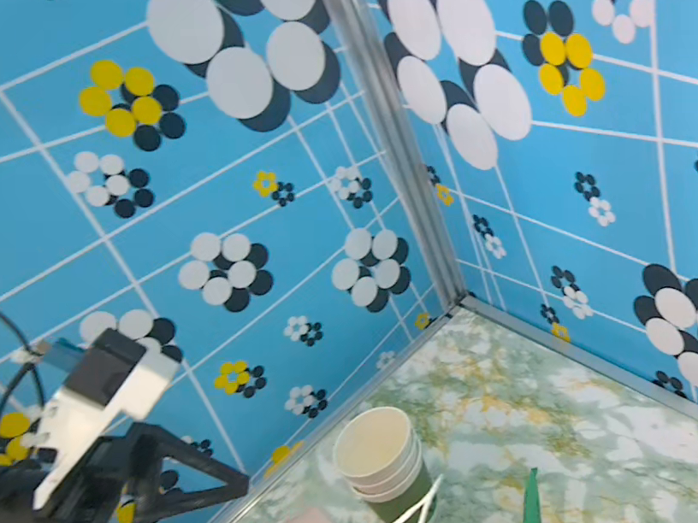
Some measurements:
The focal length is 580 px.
range to the spot at (515,207): 77.3 centimeters.
viewer distance to the spot at (106,204): 74.4 centimeters.
the spot at (546,298) camera range: 83.2 centimeters.
depth margin the spot at (416,236) over the spot at (587,480): 35.0 centimeters.
